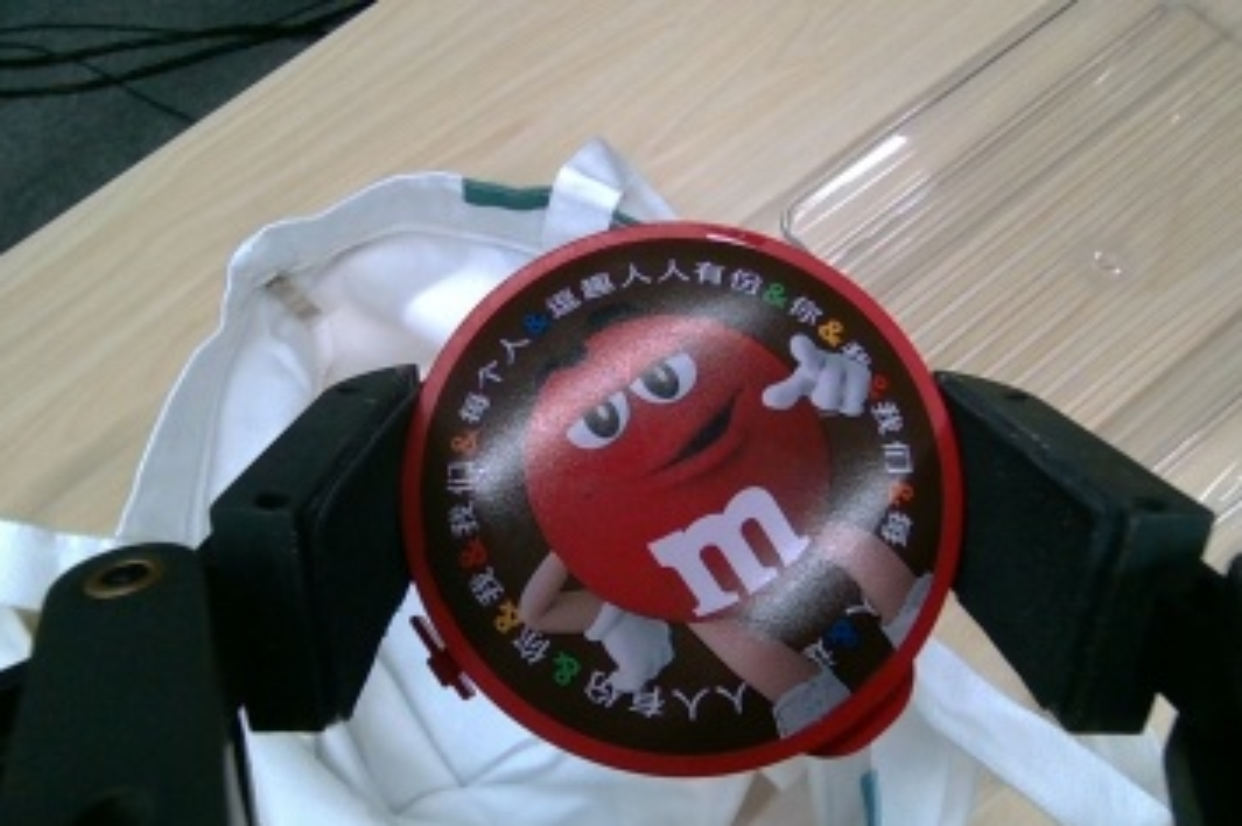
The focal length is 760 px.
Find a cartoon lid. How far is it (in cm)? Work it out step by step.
Pixel: (680, 512)
Edges: (407, 498), (960, 498)
Span in pixels = 960 - 407 = 553 px
Real span ~ 5.9 cm
Distance from the camera = focal length * real span / span in pixels = 760 * 5.9 / 553 = 8.1 cm
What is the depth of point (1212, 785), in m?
0.064
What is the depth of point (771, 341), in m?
0.081
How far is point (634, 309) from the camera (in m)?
0.083
